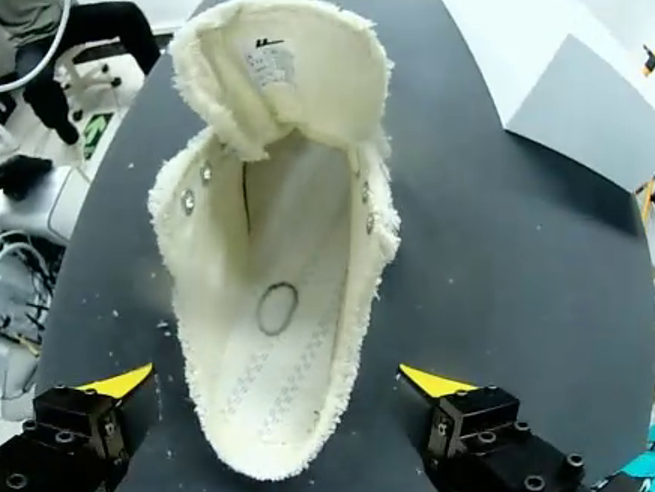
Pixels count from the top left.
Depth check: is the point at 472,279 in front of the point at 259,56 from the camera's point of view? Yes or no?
no
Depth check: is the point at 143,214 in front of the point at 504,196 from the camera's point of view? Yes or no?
yes
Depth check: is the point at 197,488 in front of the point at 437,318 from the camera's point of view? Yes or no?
yes
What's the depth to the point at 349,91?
4.8 in
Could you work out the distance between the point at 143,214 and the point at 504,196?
11.8 in
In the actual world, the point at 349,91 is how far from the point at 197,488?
9.2 in
